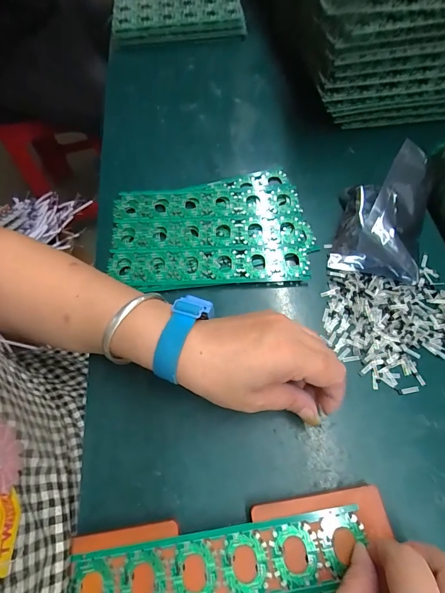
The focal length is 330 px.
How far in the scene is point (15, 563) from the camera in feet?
0.539

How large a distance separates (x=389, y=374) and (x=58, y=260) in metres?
0.299

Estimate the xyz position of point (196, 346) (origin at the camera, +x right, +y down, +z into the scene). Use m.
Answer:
(-0.018, 0.035, 0.227)

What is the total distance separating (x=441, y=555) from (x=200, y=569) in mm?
146

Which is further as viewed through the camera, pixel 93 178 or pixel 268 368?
pixel 93 178

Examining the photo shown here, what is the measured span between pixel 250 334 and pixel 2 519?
16.4cm

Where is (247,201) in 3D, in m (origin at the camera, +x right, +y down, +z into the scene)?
(0.029, -0.108, 0.372)

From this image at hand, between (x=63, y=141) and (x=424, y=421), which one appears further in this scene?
(x=63, y=141)

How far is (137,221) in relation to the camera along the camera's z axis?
359mm

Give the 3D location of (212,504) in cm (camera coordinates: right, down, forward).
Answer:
(-0.8, 15.9, 24.9)

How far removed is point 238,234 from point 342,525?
0.265 m

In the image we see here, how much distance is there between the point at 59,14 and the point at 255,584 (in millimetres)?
1164

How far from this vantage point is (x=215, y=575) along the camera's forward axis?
0.709 feet

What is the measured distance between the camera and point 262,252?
340 mm

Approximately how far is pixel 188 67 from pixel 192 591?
618mm

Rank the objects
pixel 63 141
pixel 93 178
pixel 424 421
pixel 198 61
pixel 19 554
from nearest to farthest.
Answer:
pixel 19 554
pixel 424 421
pixel 198 61
pixel 63 141
pixel 93 178

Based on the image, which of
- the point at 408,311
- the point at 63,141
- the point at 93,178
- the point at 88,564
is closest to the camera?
the point at 88,564

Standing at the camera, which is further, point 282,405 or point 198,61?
point 198,61

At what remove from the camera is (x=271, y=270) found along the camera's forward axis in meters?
0.330

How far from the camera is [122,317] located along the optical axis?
243 millimetres

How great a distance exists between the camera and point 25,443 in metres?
0.198

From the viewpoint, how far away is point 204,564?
0.219 meters

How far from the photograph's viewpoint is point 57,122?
86.0 cm
